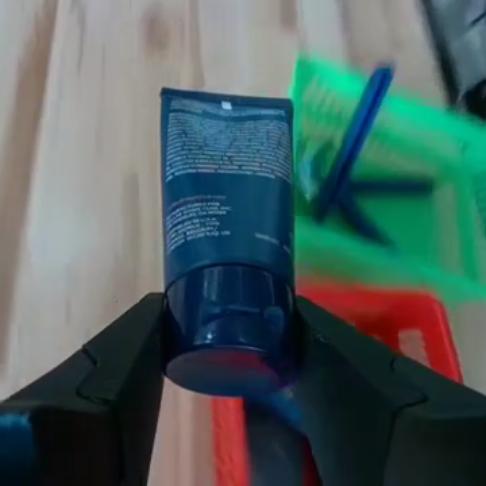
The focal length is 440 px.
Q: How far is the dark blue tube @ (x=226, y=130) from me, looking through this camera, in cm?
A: Approx. 12.3 centimetres.
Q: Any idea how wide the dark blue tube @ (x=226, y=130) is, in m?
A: Approx. 0.030 metres.
